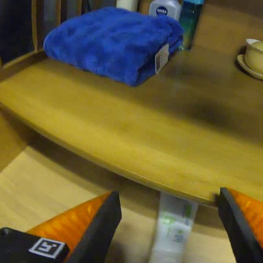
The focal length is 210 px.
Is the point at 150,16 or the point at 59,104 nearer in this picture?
the point at 59,104

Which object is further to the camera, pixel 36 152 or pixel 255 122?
pixel 36 152

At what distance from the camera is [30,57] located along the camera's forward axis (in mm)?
290

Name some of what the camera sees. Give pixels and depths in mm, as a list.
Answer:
- folded blue towel (115, 42): 245 mm
- countertop (191, 129): 212 mm
- saucer (258, 76): 292 mm

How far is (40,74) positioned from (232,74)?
302 mm

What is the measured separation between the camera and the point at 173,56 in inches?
13.55

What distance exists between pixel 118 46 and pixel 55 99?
0.344ft

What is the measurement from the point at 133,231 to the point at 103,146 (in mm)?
130

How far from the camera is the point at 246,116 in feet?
0.748

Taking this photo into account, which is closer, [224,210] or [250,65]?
[224,210]

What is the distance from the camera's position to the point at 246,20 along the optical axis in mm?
307

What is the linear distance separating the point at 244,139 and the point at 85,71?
23.2 centimetres

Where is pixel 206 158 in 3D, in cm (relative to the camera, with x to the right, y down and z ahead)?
(6.7, 2.9, 18.3)

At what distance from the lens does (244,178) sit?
0.538 ft

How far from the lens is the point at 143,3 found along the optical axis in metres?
0.381

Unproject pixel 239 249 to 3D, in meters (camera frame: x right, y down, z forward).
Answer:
(0.051, 0.073, 0.083)

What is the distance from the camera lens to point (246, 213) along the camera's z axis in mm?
105

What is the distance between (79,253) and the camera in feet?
0.262
